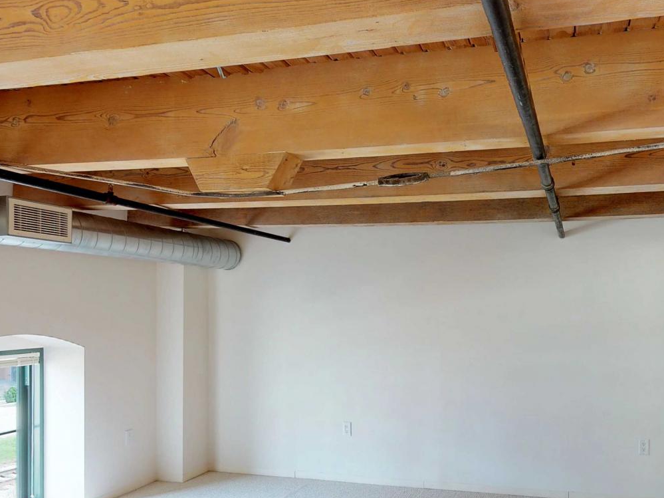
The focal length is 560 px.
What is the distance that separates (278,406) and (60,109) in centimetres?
325

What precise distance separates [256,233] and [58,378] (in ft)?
6.15

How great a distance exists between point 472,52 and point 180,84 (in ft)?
3.66

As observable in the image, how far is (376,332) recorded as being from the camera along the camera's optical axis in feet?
15.5

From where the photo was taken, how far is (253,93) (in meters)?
2.20

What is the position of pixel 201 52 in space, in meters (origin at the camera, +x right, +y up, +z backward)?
(-0.26, 0.42, -1.37)

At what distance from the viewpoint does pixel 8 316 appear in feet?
13.5

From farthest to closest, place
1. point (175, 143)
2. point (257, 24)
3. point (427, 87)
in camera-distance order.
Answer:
point (175, 143) > point (427, 87) > point (257, 24)

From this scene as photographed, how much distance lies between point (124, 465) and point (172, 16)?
4.39 meters

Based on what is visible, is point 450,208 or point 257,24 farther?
point 450,208

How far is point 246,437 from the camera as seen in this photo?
5202 mm

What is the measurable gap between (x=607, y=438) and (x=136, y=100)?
146 inches

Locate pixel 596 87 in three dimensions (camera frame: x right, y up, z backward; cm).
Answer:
(84, 51, -170)

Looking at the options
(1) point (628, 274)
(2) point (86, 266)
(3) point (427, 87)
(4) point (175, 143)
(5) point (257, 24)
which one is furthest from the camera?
(2) point (86, 266)

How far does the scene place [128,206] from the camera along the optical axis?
318cm

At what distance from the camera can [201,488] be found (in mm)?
4830

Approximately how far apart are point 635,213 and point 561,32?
213cm

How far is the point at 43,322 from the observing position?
4.34 meters

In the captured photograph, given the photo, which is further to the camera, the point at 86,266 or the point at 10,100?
the point at 86,266

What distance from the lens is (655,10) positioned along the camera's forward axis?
104cm

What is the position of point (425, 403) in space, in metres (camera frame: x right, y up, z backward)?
(0.81, -1.29, -4.49)

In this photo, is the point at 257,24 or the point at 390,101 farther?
the point at 390,101

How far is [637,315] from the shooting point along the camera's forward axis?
3.81 m
